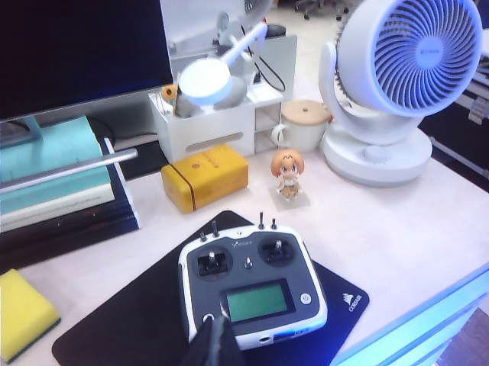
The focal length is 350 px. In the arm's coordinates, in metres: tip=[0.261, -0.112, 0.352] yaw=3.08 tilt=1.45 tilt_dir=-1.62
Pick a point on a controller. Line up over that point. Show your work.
Controller: at (250, 274)
Spot straight below the gripper: below the picture
Offset right in the picture ~ -0.006 m
Offset up in the picture ~ 0.233 m
Picture right, in the arm's axes = (cos(yaw), sin(yaw)) = (cos(3.08), sin(3.08)) = (-0.998, 0.062)
Picture up, in the arm's axes = (-sin(yaw), cos(yaw)) = (-0.062, -0.998)
Move = offset right * picture right + offset up * picture up = -0.006 * (-0.998, 0.062) + 0.233 * (-0.062, -0.998) = (-0.008, -0.233) m
Target = tip + move = (0.261, -0.112) + (-0.008, -0.233) = (0.253, -0.345) m
Length of the move = sqrt((-0.008)**2 + (-0.233)**2) = 0.233 m
Lined up to begin with (within 0.02 m)? 0.233 >= 0.02, so no
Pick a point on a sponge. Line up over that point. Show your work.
Sponge: at (27, 316)
Spot straight below the gripper: below the picture
Offset right in the picture ~ -0.276 m
Offset up in the picture ~ 0.188 m
Picture right, in the arm's axes = (cos(yaw), sin(yaw)) = (cos(3.08), sin(3.08)) = (-0.998, 0.062)
Picture up, in the arm's axes = (-sin(yaw), cos(yaw)) = (-0.062, -0.998)
Move = offset right * picture right + offset up * picture up = -0.276 * (-0.998, 0.062) + 0.188 * (-0.062, -0.998) = (0.264, -0.205) m
Target = tip + move = (0.261, -0.112) + (0.264, -0.205) = (0.525, -0.317) m
Length of the move = sqrt(0.264**2 + (-0.205)**2) = 0.334 m
Lined up to begin with (within 0.02 m)? 0.334 >= 0.02, so no
